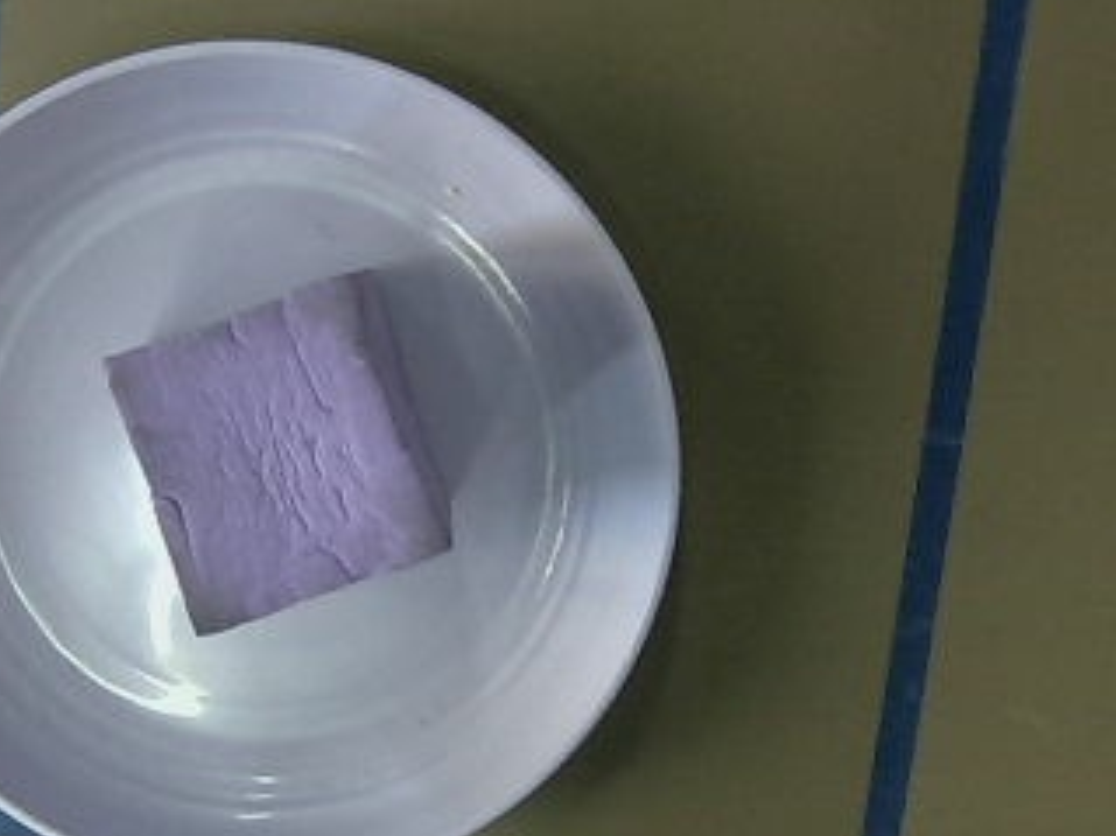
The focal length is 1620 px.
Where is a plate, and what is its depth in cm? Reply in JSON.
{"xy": [341, 736], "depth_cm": 40.4}
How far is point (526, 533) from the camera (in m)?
0.396
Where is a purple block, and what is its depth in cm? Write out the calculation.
Location: (271, 421)
Edges: (237, 317), (330, 588)
Size in pixels = √((330 - 237)² + (588 - 317)²) = 287 px
Real size ≈ 6.0 cm
Distance = focal length × real size / size in pixels = 1620 × 6.0 / 287 = 33.9 cm
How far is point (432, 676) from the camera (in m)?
0.402
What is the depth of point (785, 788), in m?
0.407
